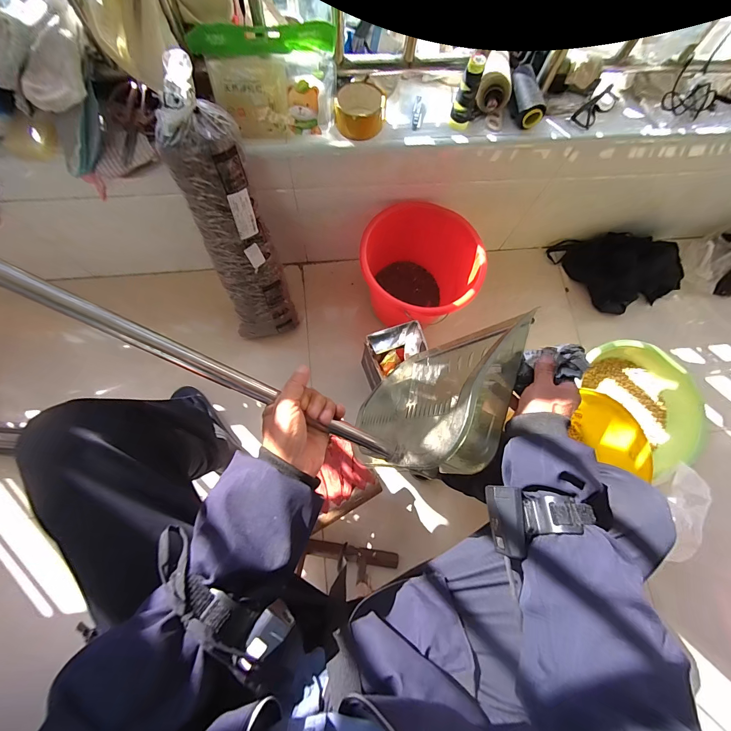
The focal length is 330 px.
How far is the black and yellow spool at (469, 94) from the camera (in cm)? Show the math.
Edge pixels: (478, 50), (459, 128)
Actual span ~ 14.5 cm
Span in pixels = sqrt((478 - 459)**2 + (128 - 50)**2) = 80 px
Distance from the camera = focal length * actual span / span in pixels = 330 * 14.5 / 80 = 59.8 cm
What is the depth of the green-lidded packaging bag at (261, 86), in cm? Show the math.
Edge pixels: (187, 45), (336, 45)
Actual span ~ 25.1 cm
Span in pixels = 336 - 187 = 149 px
Distance from the camera = focal length * actual span / span in pixels = 330 * 25.1 / 149 = 55.6 cm
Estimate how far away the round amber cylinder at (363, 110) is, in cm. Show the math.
Edge pixels: (363, 79), (363, 141)
Actual span ~ 11.6 cm
Span in pixels = 141 - 79 = 62 px
Distance from the camera = focal length * actual span / span in pixels = 330 * 11.6 / 62 = 61.7 cm
